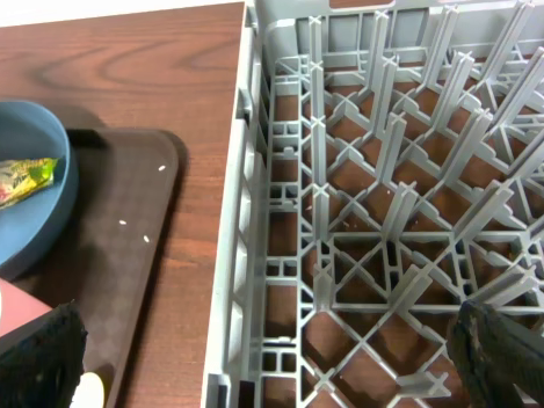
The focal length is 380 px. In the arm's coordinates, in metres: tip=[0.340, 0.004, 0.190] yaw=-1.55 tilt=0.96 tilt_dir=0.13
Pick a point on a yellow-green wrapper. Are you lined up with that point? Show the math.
Yellow-green wrapper: at (8, 180)
Where the gripper would land, going straight down: (303, 385)
Offset right in the picture ≈ -0.273 m
Offset up in the picture ≈ 0.174 m
Picture right, in the arm's axes = (cos(yaw), sin(yaw)) = (cos(-1.55), sin(-1.55)) = (0.021, -1.000)
Picture up, in the arm's axes = (-sin(yaw), cos(yaw)) = (1.000, 0.021)
Move = offset right × picture right + offset up × picture up = -0.273 × (0.021, -1.000) + 0.174 × (1.000, 0.021) = (0.168, 0.277) m
Target = tip + move = (0.340, 0.004) + (0.168, 0.277) = (0.508, 0.281) m
Length of the move = √(0.168² + 0.277²) = 0.324 m
Lined up (within 0.02 m)? 0.324 ≥ 0.02, so no
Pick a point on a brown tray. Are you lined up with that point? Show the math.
Brown tray: at (94, 269)
Where the gripper would land, going straight down: (303, 385)
Offset right in the picture ≈ -0.178 m
Offset up in the picture ≈ 0.091 m
Picture right, in the arm's axes = (cos(yaw), sin(yaw)) = (cos(-1.55), sin(-1.55)) = (0.021, -1.000)
Picture up, in the arm's axes = (-sin(yaw), cos(yaw)) = (1.000, 0.021)
Move = offset right × picture right + offset up × picture up = -0.178 × (0.021, -1.000) + 0.091 × (1.000, 0.021) = (0.087, 0.180) m
Target = tip + move = (0.340, 0.004) + (0.087, 0.180) = (0.427, 0.184) m
Length of the move = √(0.087² + 0.180²) = 0.200 m
Lined up (within 0.02 m)? 0.200 ≥ 0.02, so no
